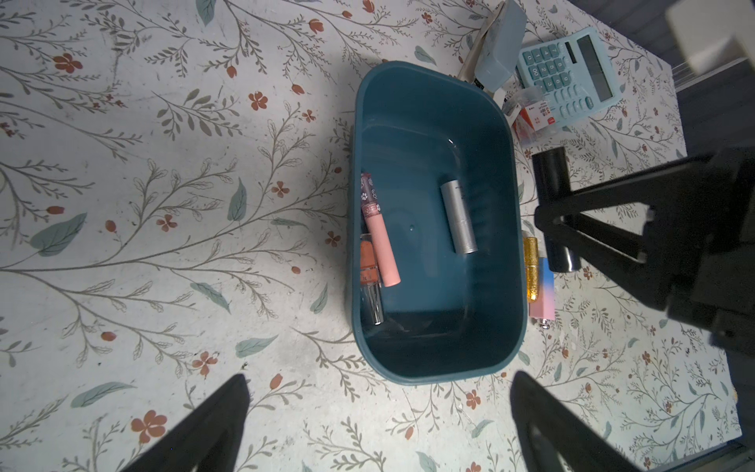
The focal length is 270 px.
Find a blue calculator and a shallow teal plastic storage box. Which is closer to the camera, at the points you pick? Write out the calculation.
Blue calculator: at (567, 66), depth ≈ 39.7 cm
Shallow teal plastic storage box: at (431, 130), depth ≈ 29.9 cm
Depths: 29.9 < 39.7
Closer to the camera: shallow teal plastic storage box
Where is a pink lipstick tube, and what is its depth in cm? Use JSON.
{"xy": [371, 209], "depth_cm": 24.5}
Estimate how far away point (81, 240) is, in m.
0.182
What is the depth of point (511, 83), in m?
0.379
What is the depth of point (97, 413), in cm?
17.2
